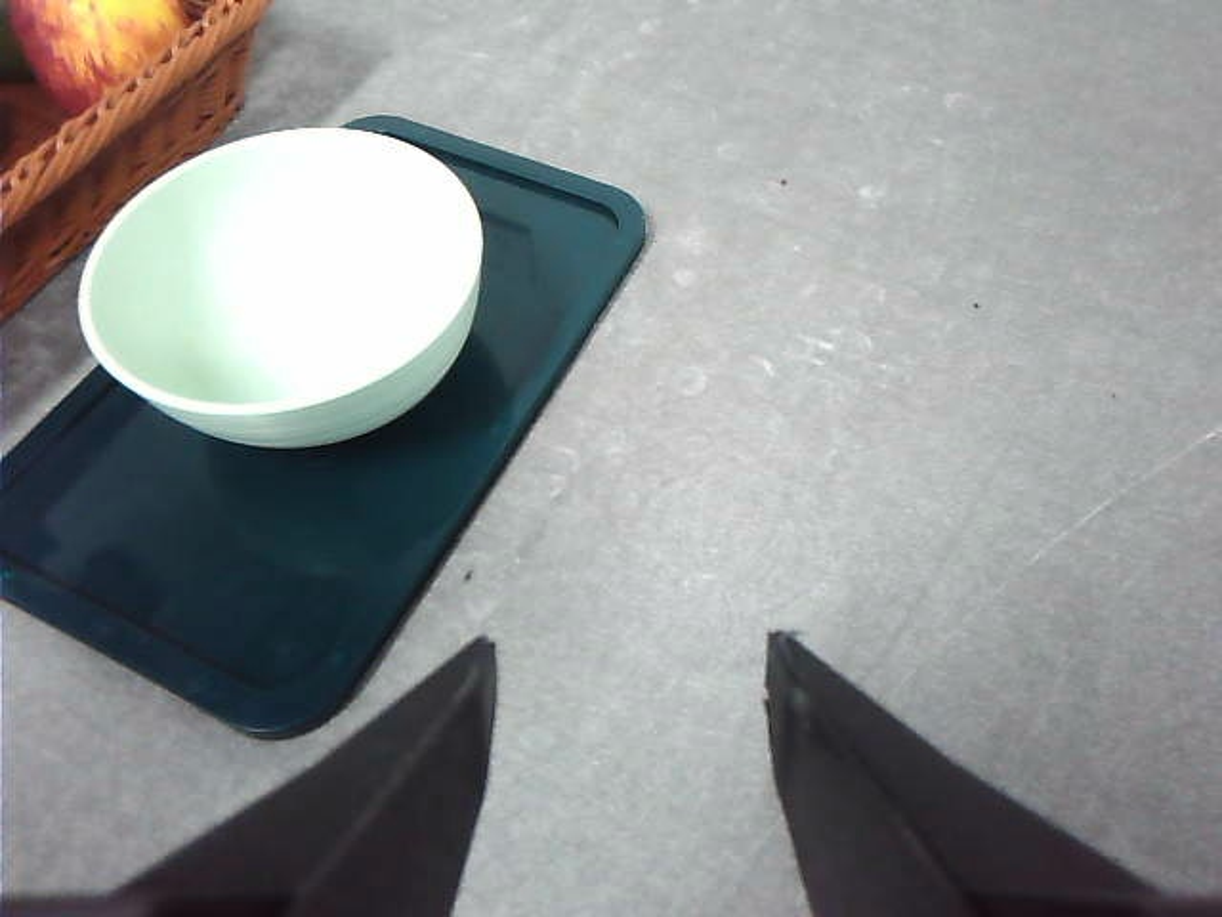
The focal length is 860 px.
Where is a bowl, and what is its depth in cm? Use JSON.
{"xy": [281, 291], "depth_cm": 34.7}
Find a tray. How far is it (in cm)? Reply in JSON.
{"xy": [243, 574], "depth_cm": 29.7}
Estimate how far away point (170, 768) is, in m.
0.266
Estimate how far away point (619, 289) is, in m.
0.372
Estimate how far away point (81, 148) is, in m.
0.330
